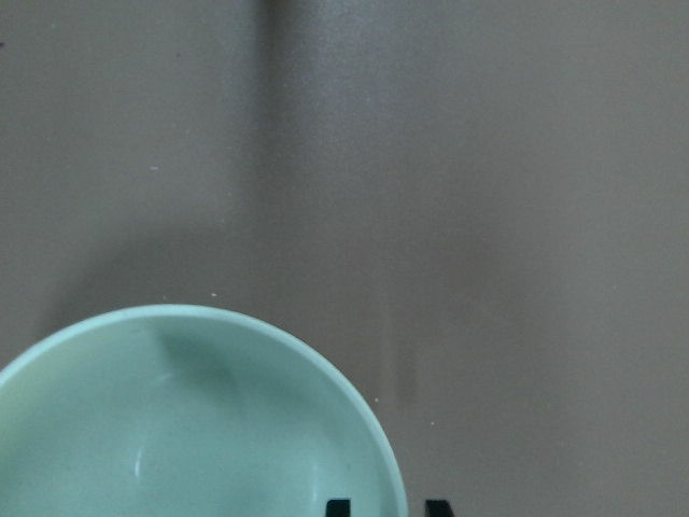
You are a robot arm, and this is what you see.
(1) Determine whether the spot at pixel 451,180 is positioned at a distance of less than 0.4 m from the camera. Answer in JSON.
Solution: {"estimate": true}
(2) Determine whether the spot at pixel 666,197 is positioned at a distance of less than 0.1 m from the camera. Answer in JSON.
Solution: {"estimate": false}
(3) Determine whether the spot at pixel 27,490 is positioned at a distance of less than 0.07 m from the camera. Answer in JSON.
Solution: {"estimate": false}
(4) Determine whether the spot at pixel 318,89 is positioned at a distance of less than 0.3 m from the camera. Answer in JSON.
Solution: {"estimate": true}
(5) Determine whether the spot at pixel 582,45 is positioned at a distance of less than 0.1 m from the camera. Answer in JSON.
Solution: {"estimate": false}
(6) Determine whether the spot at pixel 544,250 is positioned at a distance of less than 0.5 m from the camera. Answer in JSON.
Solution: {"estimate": true}
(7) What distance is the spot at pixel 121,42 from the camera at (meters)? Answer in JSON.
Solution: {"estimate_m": 0.198}
